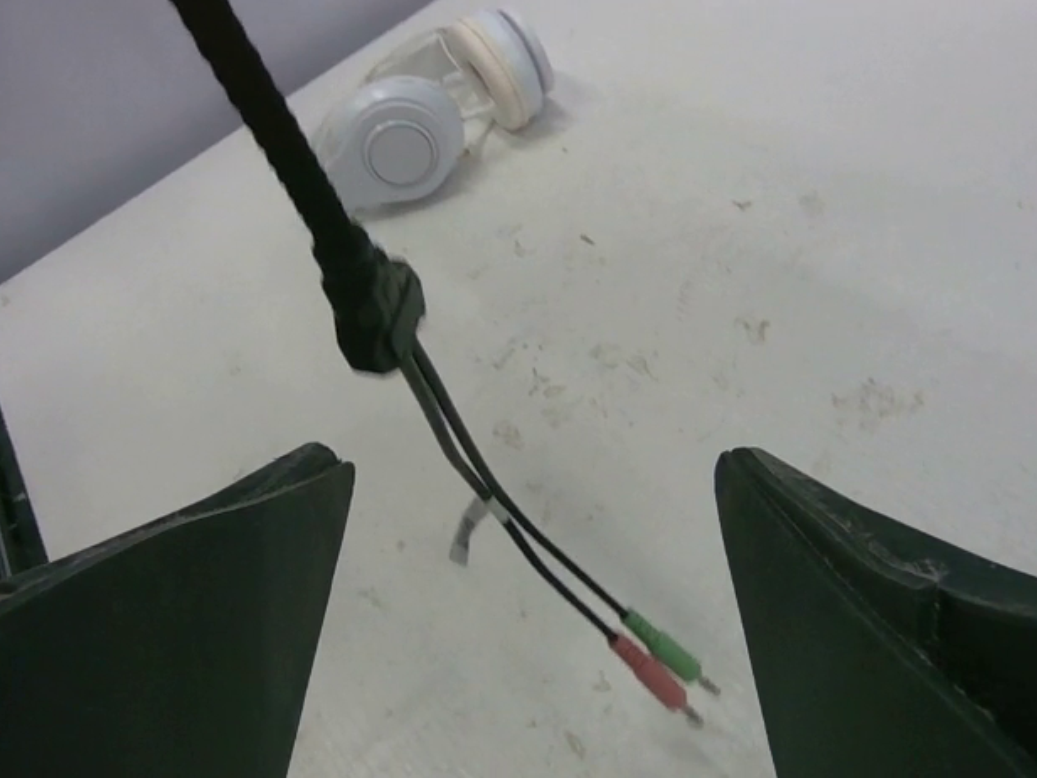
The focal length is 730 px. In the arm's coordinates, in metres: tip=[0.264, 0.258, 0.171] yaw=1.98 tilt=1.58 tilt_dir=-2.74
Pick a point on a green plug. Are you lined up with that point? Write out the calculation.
Green plug: pixel (662, 644)
Spot straight below the gripper: (652, 703)
Offset right in the picture ≈ 0.005 m
Offset up in the picture ≈ 0.022 m
Picture right, in the arm's axes = (cos(yaw), sin(yaw)) = (cos(1.98), sin(1.98)) = (-0.398, 0.917)
Picture up, in the arm's axes = (-sin(yaw), cos(yaw)) = (-0.917, -0.398)
Move = offset right · picture right + offset up · picture up = 0.005 · (-0.398, 0.917) + 0.022 · (-0.917, -0.398) = (-0.022, -0.004) m
New position = tip + move = (0.264, 0.258) + (-0.022, -0.004) = (0.242, 0.254) m
Distance to move = √((-0.022)² + (-0.004)²) = 0.022 m
Lined up (within 0.02 m)? 0.022 ≥ 0.02, so no
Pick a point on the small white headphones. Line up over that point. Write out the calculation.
Small white headphones: pixel (468, 71)
Spot straight below the gripper: (652, 703)
Offset right in the picture ≈ -0.081 m
Offset up in the picture ≈ 0.419 m
Picture right, in the arm's axes = (cos(yaw), sin(yaw)) = (cos(1.98), sin(1.98)) = (-0.398, 0.917)
Picture up, in the arm's axes = (-sin(yaw), cos(yaw)) = (-0.917, -0.398)
Move = offset right · picture right + offset up · picture up = -0.081 · (-0.398, 0.917) + 0.419 · (-0.917, -0.398) = (-0.352, -0.241) m
New position = tip + move = (0.264, 0.258) + (-0.352, -0.241) = (-0.088, 0.017) m
Distance to move = √((-0.352)² + (-0.241)²) = 0.427 m
Lined up before the move (within 0.02 m)? 0.427 ≥ 0.02, so no
